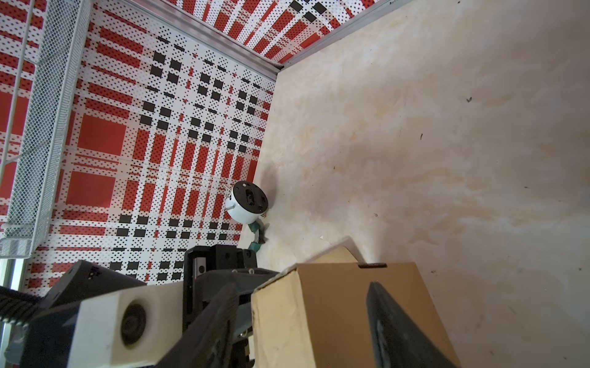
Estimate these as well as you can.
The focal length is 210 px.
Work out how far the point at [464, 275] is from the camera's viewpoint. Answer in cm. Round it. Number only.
17
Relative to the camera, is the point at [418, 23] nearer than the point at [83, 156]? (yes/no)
yes
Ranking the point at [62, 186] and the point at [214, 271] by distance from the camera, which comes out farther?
point at [62, 186]
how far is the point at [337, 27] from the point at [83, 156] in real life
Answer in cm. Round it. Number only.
59
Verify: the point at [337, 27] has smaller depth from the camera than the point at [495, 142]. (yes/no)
no
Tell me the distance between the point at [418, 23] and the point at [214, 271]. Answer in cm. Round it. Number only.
34
